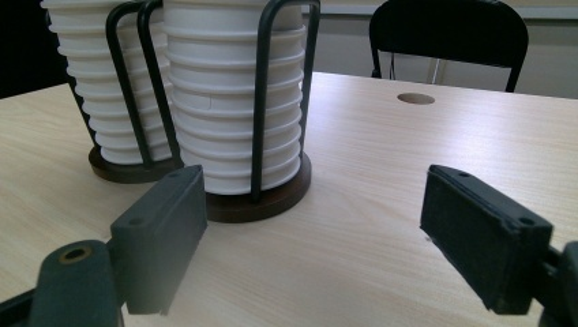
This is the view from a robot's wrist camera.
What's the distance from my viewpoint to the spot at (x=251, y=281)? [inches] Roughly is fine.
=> Approx. 6 in
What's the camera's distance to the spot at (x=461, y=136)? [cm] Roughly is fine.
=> Approx. 30 cm
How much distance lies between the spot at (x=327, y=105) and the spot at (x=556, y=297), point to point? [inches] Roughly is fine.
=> Approx. 14 in
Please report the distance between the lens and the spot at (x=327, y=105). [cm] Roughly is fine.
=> Approx. 39 cm
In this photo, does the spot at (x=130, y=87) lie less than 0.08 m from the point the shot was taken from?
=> No
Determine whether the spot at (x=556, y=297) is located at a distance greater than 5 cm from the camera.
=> Yes
